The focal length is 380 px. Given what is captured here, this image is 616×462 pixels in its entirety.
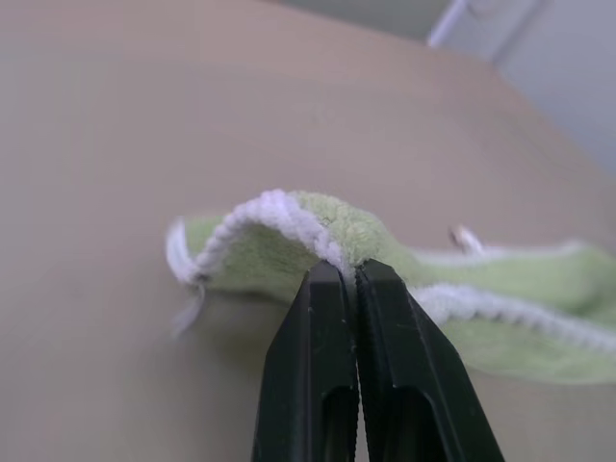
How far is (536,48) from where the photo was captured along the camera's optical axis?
86.3 centimetres

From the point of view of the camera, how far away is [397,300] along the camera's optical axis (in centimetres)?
7.4

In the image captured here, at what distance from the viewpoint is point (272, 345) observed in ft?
0.223

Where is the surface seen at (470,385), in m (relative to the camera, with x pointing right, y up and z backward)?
(0.027, -0.025, -0.062)

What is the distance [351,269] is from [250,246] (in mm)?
52

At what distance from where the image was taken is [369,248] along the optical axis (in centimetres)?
9.7

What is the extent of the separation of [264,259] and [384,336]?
0.081 m

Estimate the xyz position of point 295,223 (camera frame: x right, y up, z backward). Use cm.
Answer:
(-0.3, 0.2, -9.9)

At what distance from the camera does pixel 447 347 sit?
6.7 centimetres

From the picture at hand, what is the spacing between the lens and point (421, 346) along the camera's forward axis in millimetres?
66

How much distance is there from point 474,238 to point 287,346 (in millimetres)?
269

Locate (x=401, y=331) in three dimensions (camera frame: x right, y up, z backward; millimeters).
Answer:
(17, -18, -68)

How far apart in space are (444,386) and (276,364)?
0.027m

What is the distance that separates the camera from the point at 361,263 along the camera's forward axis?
0.090 metres

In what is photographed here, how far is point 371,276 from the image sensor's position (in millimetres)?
81

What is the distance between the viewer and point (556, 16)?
83.2cm
